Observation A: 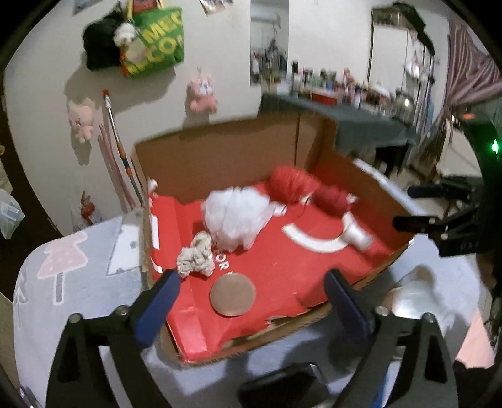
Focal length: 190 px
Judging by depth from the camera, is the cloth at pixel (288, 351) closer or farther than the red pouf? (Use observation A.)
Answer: closer
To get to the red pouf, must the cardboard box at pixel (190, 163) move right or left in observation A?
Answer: right
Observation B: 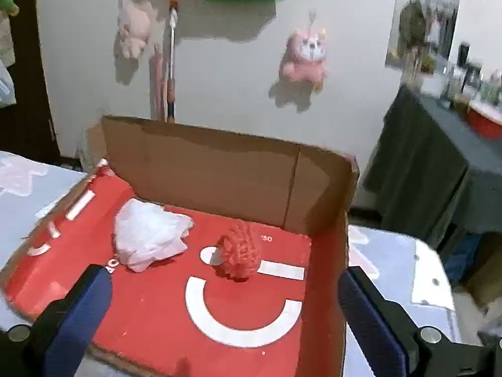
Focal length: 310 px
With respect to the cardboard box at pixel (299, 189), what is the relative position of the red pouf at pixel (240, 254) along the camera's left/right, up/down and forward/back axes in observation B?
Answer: left 0.080 m, then down 0.075 m, then back 0.049 m
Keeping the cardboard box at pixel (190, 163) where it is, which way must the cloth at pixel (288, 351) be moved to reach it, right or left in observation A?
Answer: left
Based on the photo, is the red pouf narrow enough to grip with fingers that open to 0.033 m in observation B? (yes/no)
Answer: no
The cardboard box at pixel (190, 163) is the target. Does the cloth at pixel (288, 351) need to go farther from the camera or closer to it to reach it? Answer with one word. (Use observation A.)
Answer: farther
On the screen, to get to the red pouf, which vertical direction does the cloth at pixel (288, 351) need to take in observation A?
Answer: up
